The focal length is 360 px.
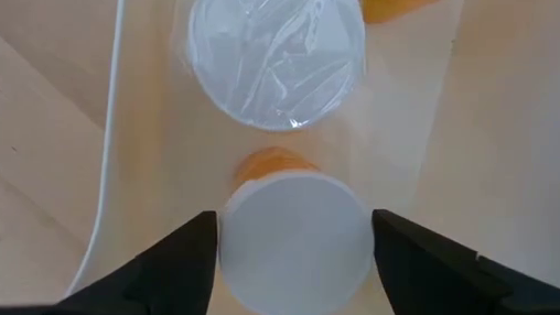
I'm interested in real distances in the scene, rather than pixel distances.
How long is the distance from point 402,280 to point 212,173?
0.101m

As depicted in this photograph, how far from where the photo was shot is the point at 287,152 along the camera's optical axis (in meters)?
0.168

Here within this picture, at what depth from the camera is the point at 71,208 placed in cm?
16.0

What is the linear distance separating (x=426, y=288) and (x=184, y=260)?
0.054 m

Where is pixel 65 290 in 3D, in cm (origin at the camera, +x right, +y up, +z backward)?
(-10.4, -6.4, -16.6)

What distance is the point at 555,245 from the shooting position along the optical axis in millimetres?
196

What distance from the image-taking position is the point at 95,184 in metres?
0.160

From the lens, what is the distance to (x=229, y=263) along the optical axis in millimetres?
100

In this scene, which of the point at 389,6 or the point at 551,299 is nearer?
the point at 551,299

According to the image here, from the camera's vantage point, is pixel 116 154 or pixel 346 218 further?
pixel 116 154

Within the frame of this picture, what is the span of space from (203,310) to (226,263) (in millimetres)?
15

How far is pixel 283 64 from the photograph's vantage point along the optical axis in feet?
0.298

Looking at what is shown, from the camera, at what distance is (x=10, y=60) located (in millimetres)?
147

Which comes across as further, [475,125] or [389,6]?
[475,125]

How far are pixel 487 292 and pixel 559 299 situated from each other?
0.038 ft

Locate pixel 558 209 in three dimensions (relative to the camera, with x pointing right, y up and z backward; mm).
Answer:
(147, -28, -192)

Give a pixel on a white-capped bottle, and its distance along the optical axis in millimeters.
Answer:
(277, 46), 90 millimeters

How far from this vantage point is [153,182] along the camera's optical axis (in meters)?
0.163
